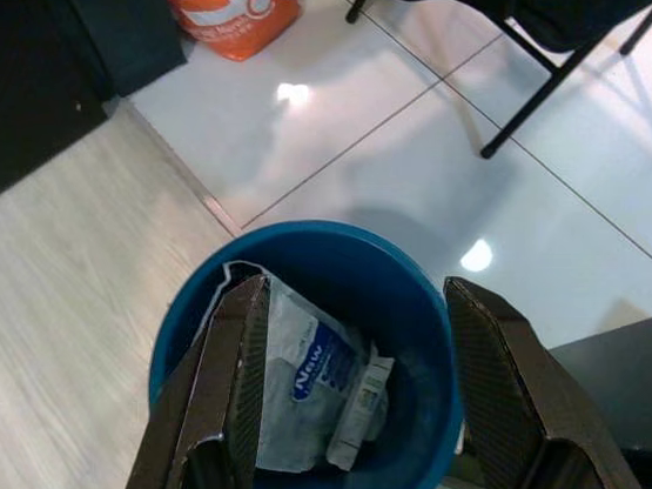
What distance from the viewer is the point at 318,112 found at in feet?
2.95

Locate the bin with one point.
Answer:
(331, 261)

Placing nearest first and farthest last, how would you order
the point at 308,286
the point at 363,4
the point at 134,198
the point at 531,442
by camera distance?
the point at 531,442, the point at 308,286, the point at 134,198, the point at 363,4

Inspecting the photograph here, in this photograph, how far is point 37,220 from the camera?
31.33 inches

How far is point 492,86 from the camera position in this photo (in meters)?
0.94

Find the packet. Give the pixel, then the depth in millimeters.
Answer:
[297,406], 546 millimeters

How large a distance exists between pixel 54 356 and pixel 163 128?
0.43m

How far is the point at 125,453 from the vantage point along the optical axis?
26.72 inches

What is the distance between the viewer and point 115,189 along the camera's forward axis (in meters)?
0.82

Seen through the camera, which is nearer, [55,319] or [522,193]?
[55,319]

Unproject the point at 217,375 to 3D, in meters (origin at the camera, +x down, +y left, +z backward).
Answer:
(0.021, 0.017, -0.076)

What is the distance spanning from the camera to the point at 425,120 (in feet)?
2.96

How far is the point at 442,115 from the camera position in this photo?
0.91 m

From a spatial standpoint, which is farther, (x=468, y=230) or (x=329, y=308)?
(x=468, y=230)

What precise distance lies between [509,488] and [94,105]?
0.92 metres

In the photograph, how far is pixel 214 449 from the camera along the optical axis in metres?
0.07

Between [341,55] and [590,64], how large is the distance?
20.49 inches

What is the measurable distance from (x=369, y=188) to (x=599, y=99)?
51.5cm

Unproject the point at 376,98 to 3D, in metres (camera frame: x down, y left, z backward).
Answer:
(-0.288, -0.101, -0.916)
